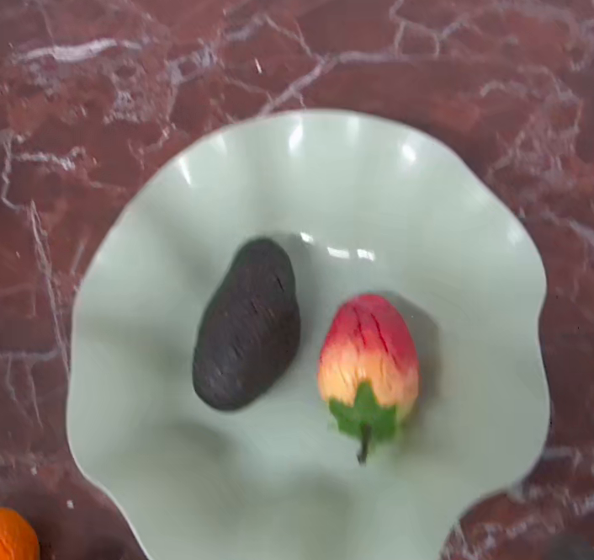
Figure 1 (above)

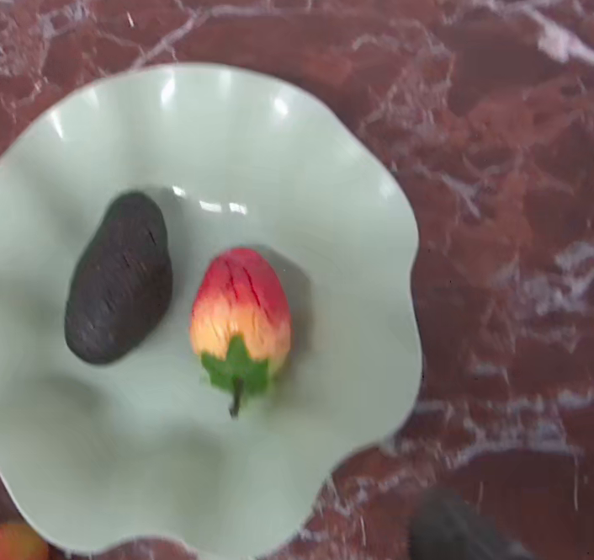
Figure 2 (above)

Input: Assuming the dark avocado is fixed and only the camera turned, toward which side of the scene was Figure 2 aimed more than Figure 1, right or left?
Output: right
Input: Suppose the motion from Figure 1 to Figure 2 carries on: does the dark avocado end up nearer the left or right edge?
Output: left
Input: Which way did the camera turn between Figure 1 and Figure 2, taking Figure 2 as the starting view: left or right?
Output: left
